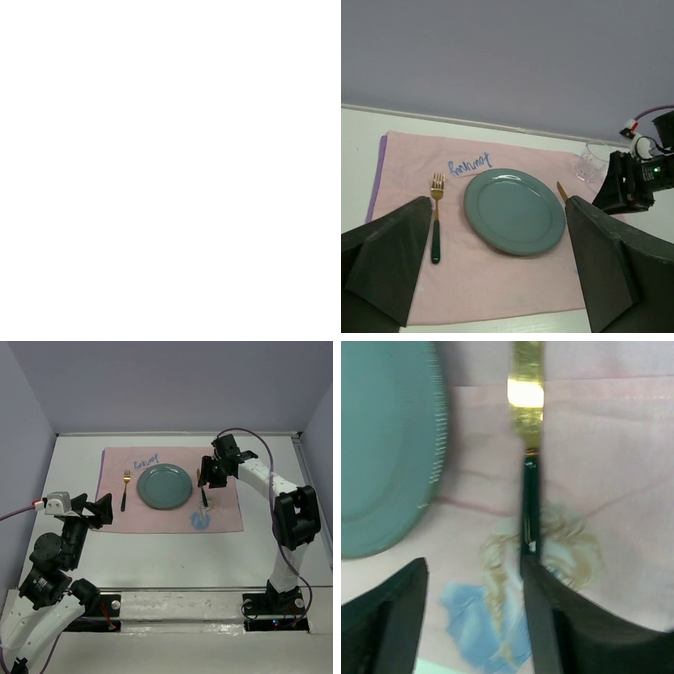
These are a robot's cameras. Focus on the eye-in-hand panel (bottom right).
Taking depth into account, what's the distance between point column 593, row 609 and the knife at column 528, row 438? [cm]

12.1 centimeters.

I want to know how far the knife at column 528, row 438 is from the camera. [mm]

190 millimeters.

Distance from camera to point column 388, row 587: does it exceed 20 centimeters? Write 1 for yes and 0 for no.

0

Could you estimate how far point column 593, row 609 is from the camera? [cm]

8.7 centimeters.

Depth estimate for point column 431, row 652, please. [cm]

28.6 centimeters.

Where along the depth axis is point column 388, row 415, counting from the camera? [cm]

20.1 centimeters.

